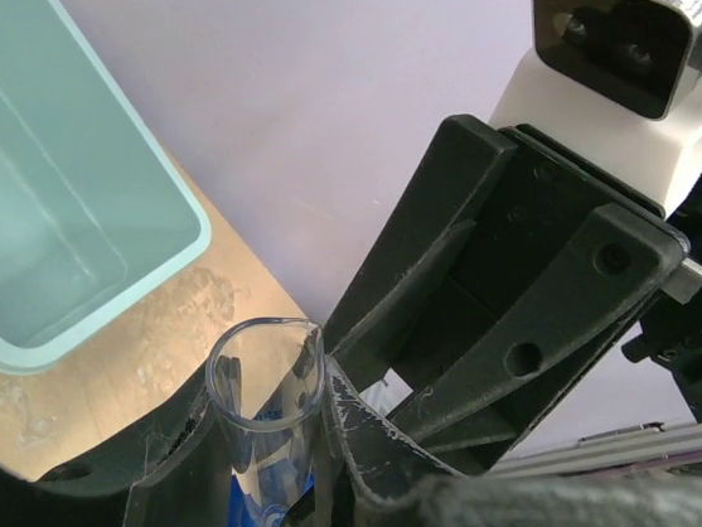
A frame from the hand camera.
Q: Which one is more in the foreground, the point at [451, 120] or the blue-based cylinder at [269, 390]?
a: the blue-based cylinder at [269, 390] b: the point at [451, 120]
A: a
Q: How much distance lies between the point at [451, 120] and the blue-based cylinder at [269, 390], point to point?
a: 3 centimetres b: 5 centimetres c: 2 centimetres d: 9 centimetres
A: d
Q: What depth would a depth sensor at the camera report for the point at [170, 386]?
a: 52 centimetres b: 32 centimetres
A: a
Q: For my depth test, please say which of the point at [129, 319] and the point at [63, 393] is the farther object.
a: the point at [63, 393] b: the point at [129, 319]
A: b
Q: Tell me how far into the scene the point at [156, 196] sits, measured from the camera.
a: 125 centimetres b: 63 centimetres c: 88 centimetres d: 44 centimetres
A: d
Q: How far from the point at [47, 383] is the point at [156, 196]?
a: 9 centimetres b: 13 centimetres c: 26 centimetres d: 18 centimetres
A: d
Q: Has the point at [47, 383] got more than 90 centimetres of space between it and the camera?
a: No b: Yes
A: a
